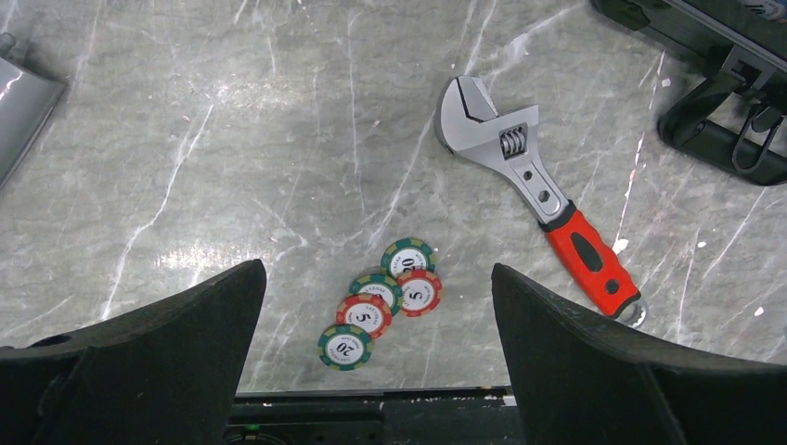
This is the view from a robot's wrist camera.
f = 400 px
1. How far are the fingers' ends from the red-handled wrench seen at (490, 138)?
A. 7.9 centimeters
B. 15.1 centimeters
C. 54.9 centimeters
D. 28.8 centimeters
B.
